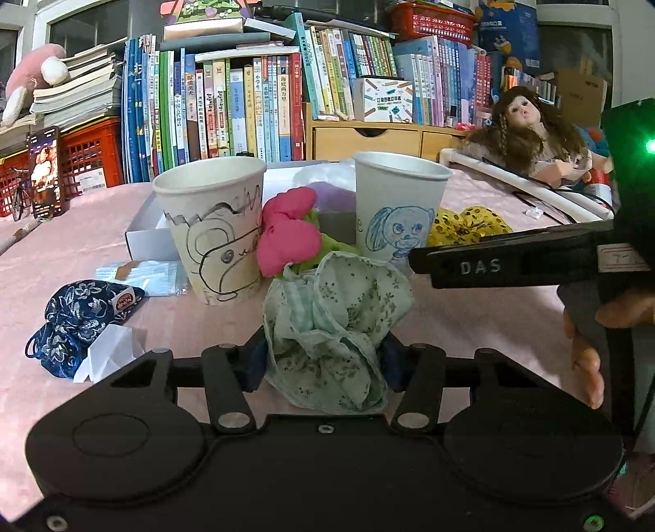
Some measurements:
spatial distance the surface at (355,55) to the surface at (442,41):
0.215 m
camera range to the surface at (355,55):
0.549 m
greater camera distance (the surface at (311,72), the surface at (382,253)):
the surface at (311,72)
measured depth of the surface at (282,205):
0.192 m
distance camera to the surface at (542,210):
0.391 m
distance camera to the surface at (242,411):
0.062 m
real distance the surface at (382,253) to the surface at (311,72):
0.479 m
